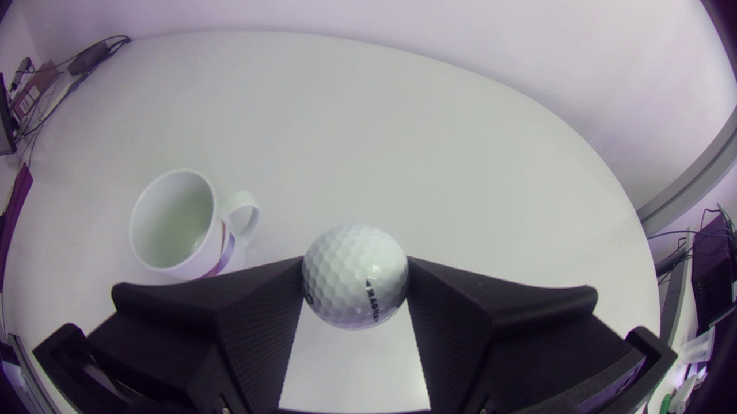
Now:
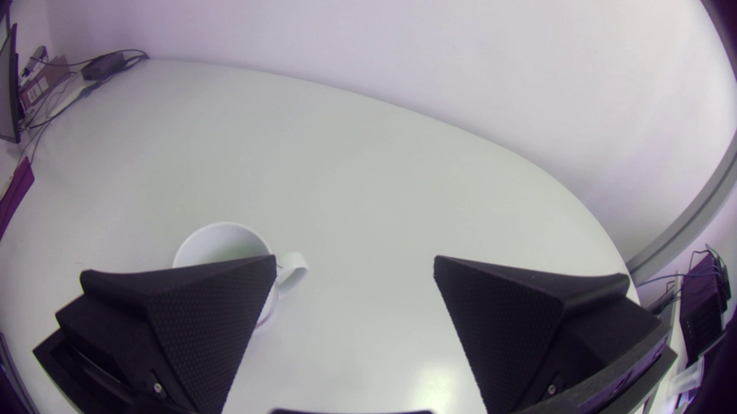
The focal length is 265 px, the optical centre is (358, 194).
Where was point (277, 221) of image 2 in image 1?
[251, 169]
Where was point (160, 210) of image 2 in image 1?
[144, 176]
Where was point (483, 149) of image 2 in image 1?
[477, 84]
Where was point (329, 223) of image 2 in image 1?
[303, 166]
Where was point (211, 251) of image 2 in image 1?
[173, 201]
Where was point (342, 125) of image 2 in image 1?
[322, 69]
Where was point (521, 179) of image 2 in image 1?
[521, 115]
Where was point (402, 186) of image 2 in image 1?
[384, 123]
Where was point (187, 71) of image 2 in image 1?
[171, 44]
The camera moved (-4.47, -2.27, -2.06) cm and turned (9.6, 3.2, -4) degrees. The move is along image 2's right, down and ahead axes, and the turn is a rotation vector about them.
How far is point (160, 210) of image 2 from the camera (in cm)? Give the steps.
Match in image 1: (144, 176)
Lens distortion: too large to triangulate
Depth ≈ 28.7 cm
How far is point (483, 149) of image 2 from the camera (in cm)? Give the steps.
Match in image 1: (477, 84)
Lens distortion: too large to triangulate
Depth ≈ 48.2 cm
